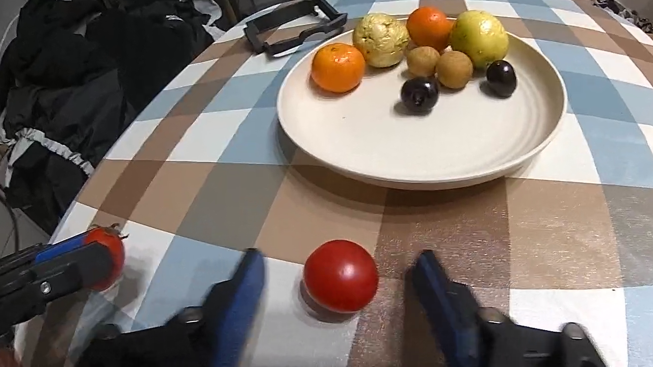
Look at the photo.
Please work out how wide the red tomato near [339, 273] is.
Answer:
Around 3.1 centimetres, I'd say.
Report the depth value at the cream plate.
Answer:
Roughly 17.0 centimetres from the viewpoint.
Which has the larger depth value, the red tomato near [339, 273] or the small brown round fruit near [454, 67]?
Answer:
It would be the small brown round fruit.
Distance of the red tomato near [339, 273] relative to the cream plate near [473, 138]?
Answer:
roughly 11.8 centimetres
